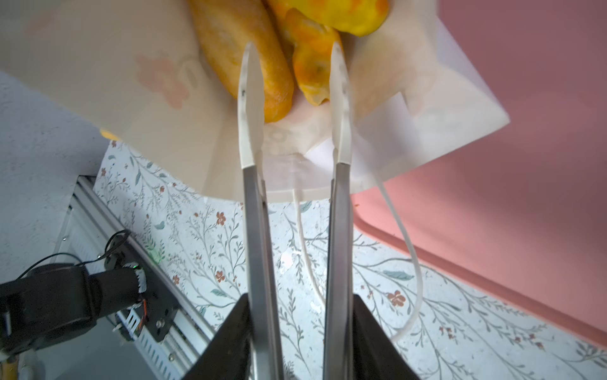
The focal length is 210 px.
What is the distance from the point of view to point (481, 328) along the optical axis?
0.614ft

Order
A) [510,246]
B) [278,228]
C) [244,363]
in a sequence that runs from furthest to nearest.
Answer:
[278,228] → [510,246] → [244,363]

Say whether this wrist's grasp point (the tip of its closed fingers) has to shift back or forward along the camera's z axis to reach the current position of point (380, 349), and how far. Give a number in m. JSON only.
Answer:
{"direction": "back", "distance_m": 0.031}

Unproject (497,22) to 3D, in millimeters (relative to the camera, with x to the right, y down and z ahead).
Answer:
(181, -140, 195)

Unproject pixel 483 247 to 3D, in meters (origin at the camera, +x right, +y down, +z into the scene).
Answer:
(0.162, 0.053, 0.189)

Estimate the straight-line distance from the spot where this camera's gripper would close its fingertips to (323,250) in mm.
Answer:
159

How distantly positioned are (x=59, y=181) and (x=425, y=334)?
0.730m

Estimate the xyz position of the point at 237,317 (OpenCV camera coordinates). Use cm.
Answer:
(-2.3, 4.4, 7.5)

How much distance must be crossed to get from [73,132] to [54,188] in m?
0.127

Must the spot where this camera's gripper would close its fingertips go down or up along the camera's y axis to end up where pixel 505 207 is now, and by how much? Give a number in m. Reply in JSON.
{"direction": "up", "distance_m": 0.032}

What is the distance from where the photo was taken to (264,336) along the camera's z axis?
0.073 m

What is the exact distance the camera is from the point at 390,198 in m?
0.221

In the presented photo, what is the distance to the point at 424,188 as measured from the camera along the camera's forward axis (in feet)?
0.689

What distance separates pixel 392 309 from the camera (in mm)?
216

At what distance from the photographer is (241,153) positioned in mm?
101

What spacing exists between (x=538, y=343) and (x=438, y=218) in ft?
0.374

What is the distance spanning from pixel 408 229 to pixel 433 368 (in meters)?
0.122

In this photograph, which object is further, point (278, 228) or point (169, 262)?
point (169, 262)

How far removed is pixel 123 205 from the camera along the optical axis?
0.416 meters

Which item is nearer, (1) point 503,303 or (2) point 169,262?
(1) point 503,303

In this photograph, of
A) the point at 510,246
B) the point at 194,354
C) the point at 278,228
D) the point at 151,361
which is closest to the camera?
the point at 510,246

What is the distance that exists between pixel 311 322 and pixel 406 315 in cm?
10.4

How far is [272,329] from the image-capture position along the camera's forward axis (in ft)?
0.243

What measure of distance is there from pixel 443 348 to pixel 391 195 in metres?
0.140

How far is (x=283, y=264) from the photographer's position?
26.9cm

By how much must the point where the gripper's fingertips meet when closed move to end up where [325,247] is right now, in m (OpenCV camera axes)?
(0.029, 0.018, 0.155)

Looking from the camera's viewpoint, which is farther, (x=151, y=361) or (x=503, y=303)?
(x=151, y=361)
